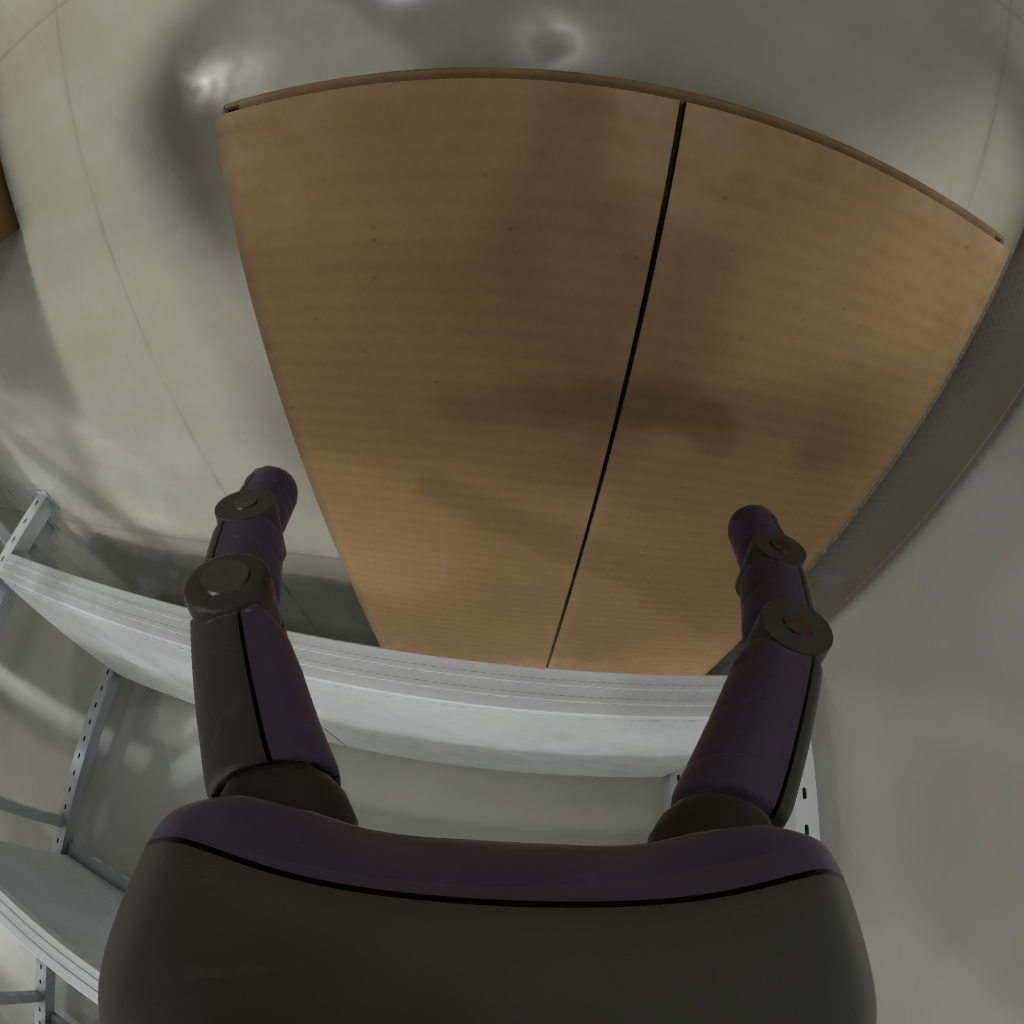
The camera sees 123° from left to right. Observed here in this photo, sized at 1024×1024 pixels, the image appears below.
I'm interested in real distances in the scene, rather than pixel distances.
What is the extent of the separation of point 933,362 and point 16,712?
6.518 feet

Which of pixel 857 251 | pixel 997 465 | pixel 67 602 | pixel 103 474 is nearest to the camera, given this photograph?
pixel 857 251

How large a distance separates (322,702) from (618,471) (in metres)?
0.605

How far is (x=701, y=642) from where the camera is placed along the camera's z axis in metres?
0.318

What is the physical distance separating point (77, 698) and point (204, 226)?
4.612 feet

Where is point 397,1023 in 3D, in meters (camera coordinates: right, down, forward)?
(-0.008, 0.035, 0.018)

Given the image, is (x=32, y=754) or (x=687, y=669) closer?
(x=687, y=669)

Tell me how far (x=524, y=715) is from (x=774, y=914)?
0.552 meters

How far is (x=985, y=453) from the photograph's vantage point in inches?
12.06

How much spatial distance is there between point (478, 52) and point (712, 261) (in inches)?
10.59

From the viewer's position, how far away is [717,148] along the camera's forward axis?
0.095 m

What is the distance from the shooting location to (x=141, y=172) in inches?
10.34

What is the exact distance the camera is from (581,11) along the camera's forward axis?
0.187 metres

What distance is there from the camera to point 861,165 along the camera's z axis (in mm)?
86

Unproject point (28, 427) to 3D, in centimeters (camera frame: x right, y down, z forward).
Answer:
(-87.1, -15.2, 53.1)

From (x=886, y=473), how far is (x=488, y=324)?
0.573 metres

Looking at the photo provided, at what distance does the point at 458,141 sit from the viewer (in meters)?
0.103

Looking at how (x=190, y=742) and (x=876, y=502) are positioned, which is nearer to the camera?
(x=876, y=502)

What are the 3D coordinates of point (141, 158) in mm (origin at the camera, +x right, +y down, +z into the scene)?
(-337, -321, 252)

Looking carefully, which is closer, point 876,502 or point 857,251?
point 857,251

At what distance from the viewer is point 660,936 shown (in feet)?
0.086

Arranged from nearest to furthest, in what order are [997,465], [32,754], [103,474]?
1. [997,465]
2. [103,474]
3. [32,754]

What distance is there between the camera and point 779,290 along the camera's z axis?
0.410 ft
